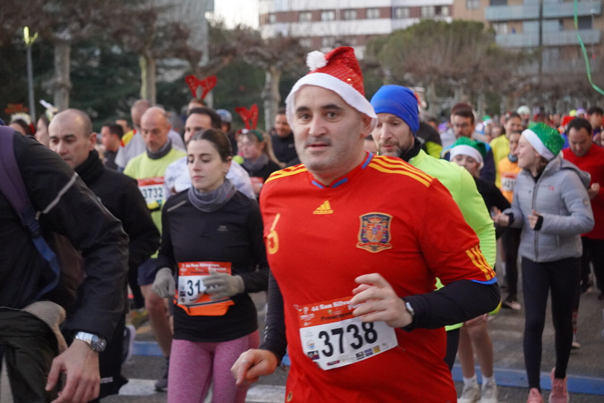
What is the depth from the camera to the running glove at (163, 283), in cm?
490.0
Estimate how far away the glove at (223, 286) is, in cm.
490.0
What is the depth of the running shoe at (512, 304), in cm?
1180.0
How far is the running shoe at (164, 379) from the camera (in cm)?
846.6
